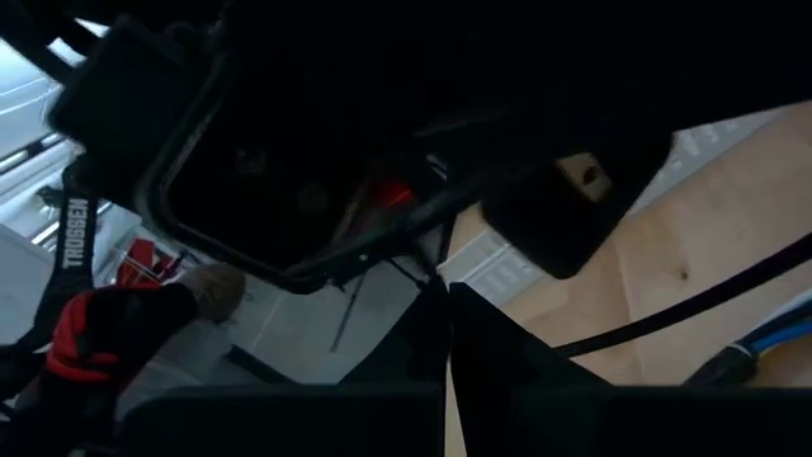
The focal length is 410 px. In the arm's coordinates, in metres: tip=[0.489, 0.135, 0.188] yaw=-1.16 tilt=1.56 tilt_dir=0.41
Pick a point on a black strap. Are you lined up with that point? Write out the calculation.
Black strap: at (717, 298)
Going straight down, the gripper lands: below the image
Offset right in the image ≈ 0.075 m
Offset up in the image ≈ 0.111 m
Image right, in the arm's axes = (cos(yaw), sin(yaw)) = (cos(-1.16), sin(-1.16)) = (0.399, -0.917)
Image up, in the arm's axes = (-sin(yaw), cos(yaw)) = (0.917, 0.399)
Move = offset right * image right + offset up * image up = 0.075 * (0.399, -0.917) + 0.111 * (0.917, 0.399) = (0.132, -0.024) m
Goal = tip + move = (0.489, 0.135) + (0.132, -0.024) = (0.621, 0.111) m
Distance to move = sqrt(0.132^2 + (-0.024)^2) = 0.134 m
Lined up (within 0.02 m)? 0.134 >= 0.02, so no
